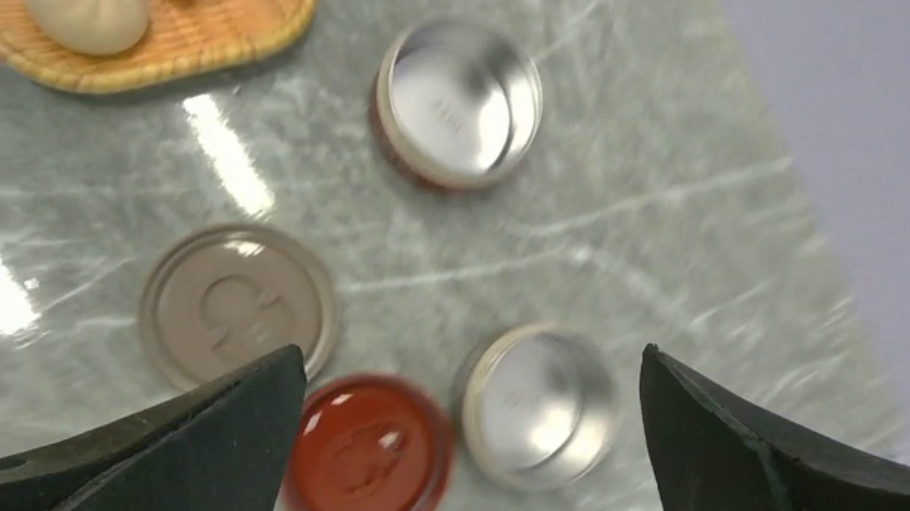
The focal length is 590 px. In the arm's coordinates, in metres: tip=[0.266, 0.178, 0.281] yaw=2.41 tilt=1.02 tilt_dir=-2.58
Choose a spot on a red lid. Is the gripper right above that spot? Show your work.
Red lid: at (374, 448)
Going straight down, the gripper lands at: (325, 348)
Error right in the picture ≈ 0.034 m
Error up in the picture ≈ -0.069 m
Picture right, in the arm's axes = (cos(yaw), sin(yaw)) = (cos(2.41), sin(2.41)) = (-0.744, 0.668)
Picture up, in the arm's axes = (-sin(yaw), cos(yaw)) = (-0.668, -0.744)
Move = error right * picture right + error up * picture up = 0.034 * (-0.744, 0.668) + (-0.069) * (-0.668, -0.744) = (0.021, 0.074) m
Target = tip + move = (0.266, 0.178) + (0.021, 0.074) = (0.287, 0.252) m
Distance to move = sqrt(0.021^2 + 0.074^2) = 0.077 m
Lined up (within 0.02 m)? 0.077 >= 0.02, so no
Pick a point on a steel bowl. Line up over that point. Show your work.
Steel bowl: at (540, 398)
Going straight down, the gripper lands at: (325, 348)
Error right in the picture ≈ 0.163 m
Error up in the picture ≈ -0.039 m
Picture right, in the arm's axes = (cos(yaw), sin(yaw)) = (cos(2.41), sin(2.41)) = (-0.744, 0.668)
Picture up, in the arm's axes = (-sin(yaw), cos(yaw)) = (-0.668, -0.744)
Move = error right * picture right + error up * picture up = 0.163 * (-0.744, 0.668) + (-0.039) * (-0.668, -0.744) = (-0.095, 0.138) m
Target = tip + move = (0.266, 0.178) + (-0.095, 0.138) = (0.171, 0.316) m
Distance to move = sqrt((-0.095)^2 + 0.138^2) = 0.168 m
Lined up before the move (within 0.02 m)? 0.168 >= 0.02, so no
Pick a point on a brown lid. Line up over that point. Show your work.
Brown lid: at (236, 292)
Going straight down, the gripper lands at: (325, 348)
Error right in the picture ≈ -0.057 m
Error up in the picture ≈ 0.036 m
Picture right, in the arm's axes = (cos(yaw), sin(yaw)) = (cos(2.41), sin(2.41)) = (-0.744, 0.668)
Picture up, in the arm's axes = (-sin(yaw), cos(yaw)) = (-0.668, -0.744)
Move = error right * picture right + error up * picture up = -0.057 * (-0.744, 0.668) + 0.036 * (-0.668, -0.744) = (0.018, -0.065) m
Target = tip + move = (0.266, 0.178) + (0.018, -0.065) = (0.284, 0.113) m
Distance to move = sqrt(0.018^2 + (-0.065)^2) = 0.067 m
Lined up before the move (within 0.02 m)? 0.067 >= 0.02, so no
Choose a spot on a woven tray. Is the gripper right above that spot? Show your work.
Woven tray: at (257, 8)
Going straight down, the gripper lands at: (325, 348)
Error right in the picture ≈ -0.051 m
Error up in the picture ≈ 0.222 m
Picture right, in the arm's axes = (cos(yaw), sin(yaw)) = (cos(2.41), sin(2.41)) = (-0.744, 0.668)
Picture up, in the arm's axes = (-sin(yaw), cos(yaw)) = (-0.668, -0.744)
Move = error right * picture right + error up * picture up = -0.051 * (-0.744, 0.668) + 0.222 * (-0.668, -0.744) = (-0.110, -0.199) m
Target = tip + move = (0.266, 0.178) + (-0.110, -0.199) = (0.156, -0.021) m
Distance to move = sqrt((-0.110)^2 + (-0.199)^2) = 0.227 m
Lined up (within 0.02 m)? 0.227 >= 0.02, so no
